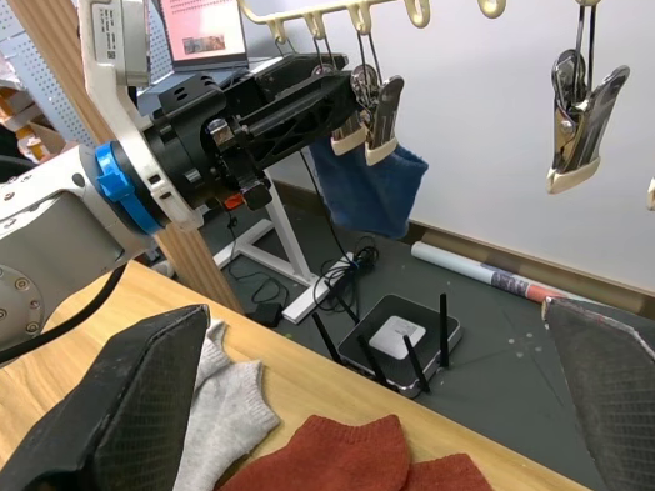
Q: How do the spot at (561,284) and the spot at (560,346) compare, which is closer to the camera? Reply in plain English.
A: Between the spot at (561,284) and the spot at (560,346), the one closer to the camera is the spot at (560,346).
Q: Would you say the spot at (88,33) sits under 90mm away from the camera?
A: no
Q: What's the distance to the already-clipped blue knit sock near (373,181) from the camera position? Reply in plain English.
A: The camera sees the already-clipped blue knit sock near (373,181) at a depth of 291mm.
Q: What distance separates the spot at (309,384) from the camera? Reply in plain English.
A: The estimated depth of the spot at (309,384) from the camera is 388mm.
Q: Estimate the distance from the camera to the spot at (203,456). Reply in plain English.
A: From the viewpoint of this photo, the spot at (203,456) is 347mm away.
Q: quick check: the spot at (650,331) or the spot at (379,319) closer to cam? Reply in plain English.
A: Of the spot at (650,331) and the spot at (379,319), the camera is closer to the spot at (650,331).
